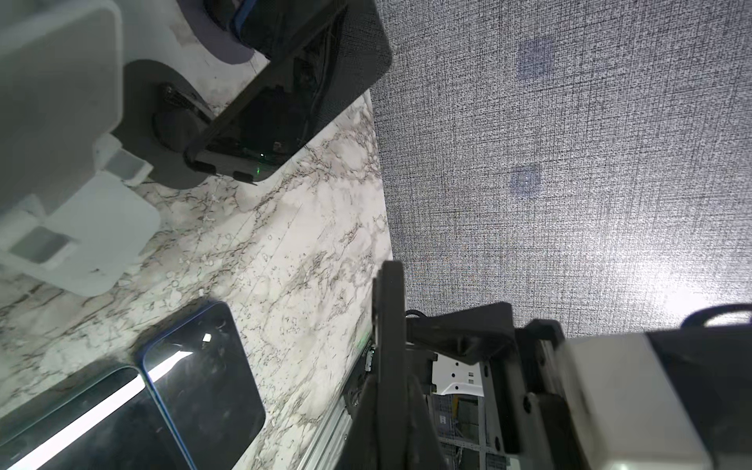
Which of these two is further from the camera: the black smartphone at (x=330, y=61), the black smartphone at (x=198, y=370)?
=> black smartphone at (x=198, y=370)
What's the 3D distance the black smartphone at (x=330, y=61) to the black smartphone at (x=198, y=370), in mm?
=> 247
